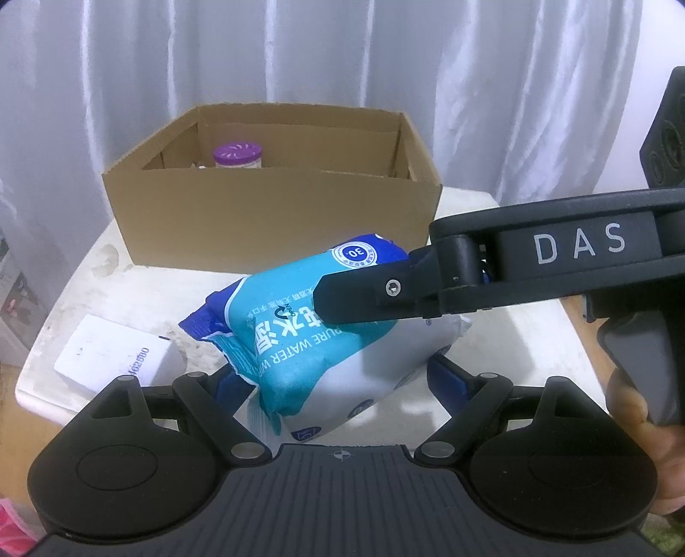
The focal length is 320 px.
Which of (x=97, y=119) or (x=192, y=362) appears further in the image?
(x=97, y=119)

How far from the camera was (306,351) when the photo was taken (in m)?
0.102

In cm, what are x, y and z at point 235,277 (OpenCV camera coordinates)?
(-9.2, -0.8, 27.8)

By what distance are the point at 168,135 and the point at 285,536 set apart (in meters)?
0.383

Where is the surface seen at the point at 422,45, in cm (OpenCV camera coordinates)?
(13.5, -37.9, 38.3)

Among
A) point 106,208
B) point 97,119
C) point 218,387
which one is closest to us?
point 218,387

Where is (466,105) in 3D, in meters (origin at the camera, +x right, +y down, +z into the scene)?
(0.212, -0.294, 0.428)

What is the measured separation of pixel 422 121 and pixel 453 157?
0.080 metres

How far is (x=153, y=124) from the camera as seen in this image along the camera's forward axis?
432 mm

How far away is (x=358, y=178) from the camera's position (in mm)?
212

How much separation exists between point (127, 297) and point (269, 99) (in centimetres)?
38.6

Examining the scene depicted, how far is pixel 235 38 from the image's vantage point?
371mm

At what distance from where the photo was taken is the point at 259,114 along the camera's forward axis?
0.364 m

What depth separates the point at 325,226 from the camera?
24.1 centimetres

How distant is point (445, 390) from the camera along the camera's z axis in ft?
0.367

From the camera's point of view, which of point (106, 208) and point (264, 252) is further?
point (106, 208)

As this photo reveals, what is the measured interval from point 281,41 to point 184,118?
0.692 ft

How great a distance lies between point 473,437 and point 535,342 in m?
0.210

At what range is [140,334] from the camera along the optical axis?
20.0 centimetres

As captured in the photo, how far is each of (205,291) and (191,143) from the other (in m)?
0.230

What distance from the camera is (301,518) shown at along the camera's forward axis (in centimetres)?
4.2

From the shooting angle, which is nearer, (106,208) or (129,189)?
(129,189)

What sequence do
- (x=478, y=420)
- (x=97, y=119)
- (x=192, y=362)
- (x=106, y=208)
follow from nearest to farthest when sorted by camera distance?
(x=478, y=420) → (x=192, y=362) → (x=97, y=119) → (x=106, y=208)
